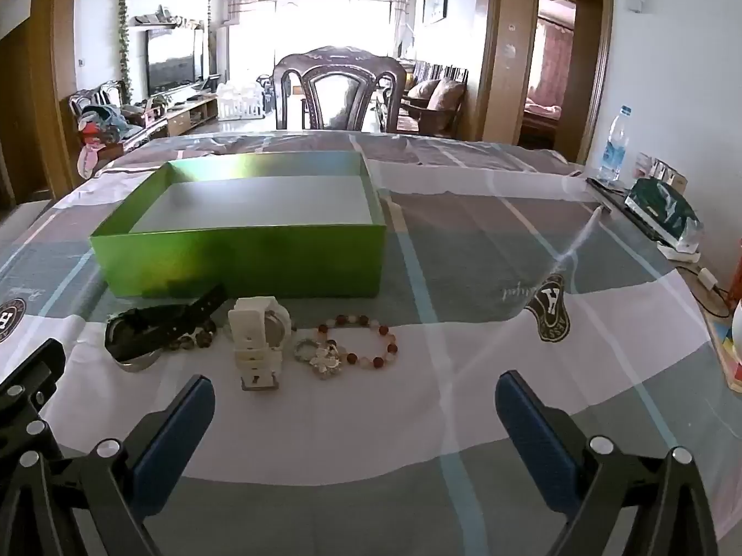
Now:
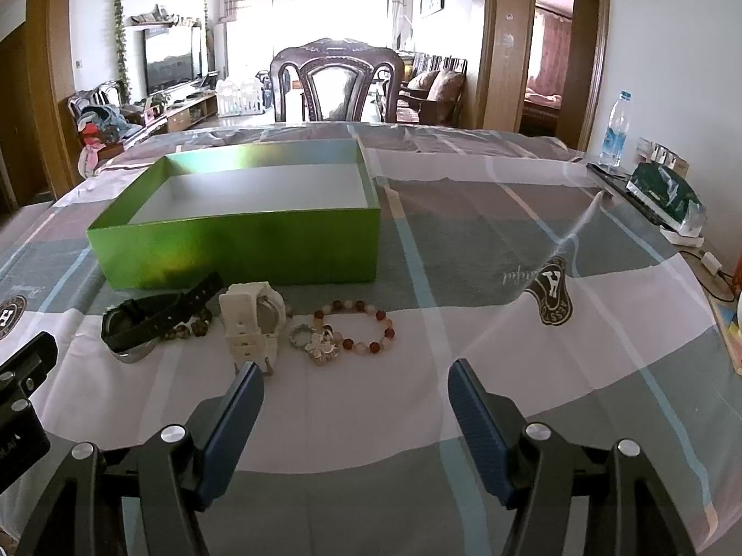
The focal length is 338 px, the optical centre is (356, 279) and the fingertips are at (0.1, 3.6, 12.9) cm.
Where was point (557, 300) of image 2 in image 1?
[556, 317]
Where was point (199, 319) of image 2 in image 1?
[203, 330]
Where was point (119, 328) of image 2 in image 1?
[122, 336]
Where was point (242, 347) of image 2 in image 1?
[250, 362]
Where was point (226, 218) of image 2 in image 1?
[230, 230]
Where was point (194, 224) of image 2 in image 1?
[199, 235]
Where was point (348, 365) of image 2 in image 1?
[351, 379]
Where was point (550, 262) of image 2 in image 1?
[549, 279]
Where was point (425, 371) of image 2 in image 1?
[427, 385]
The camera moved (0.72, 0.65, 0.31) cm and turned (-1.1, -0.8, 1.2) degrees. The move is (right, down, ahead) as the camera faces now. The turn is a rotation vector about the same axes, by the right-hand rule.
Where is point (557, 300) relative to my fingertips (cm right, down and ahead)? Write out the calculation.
In image 1: (556, 317)
Lens distortion: too large to triangulate
Estimated depth: about 27.9 cm
Right of the camera: about 19.1 cm
Down from the camera: about 2.0 cm
Offset = (right, down, depth) - fingertips = (19.1, 2.0, 27.9) - (0.1, 3.6, 12.9) = (19.0, -1.6, 15.0) cm
Between the fingers? no
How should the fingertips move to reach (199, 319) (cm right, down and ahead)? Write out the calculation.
In image 1: (203, 330)
Lens distortion: small
With the camera's turn undone = (203, 330) rotated by (1.1, 0.8, -1.2) degrees = (210, 326)
Disparity in x = 210 - 199 = 11 px
Pixels from centre = 210 - 356 = -146 px
Depth = (focal length * move right - pixels from centre * move ahead) / disparity = (338 * 0.72 - (-146) * 0.31) / 11 = (243.36 - (-45.26)) / 11 = 288.62 / 11 = 26.2 cm
Right of the camera: about -13.2 cm
Down from the camera: about 3.4 cm
Offset = (right, down, depth) - fingertips = (-13.2, 3.4, 26.2) - (0.1, 3.6, 12.9) = (-13.3, -0.2, 13.3) cm
Between the fingers? no
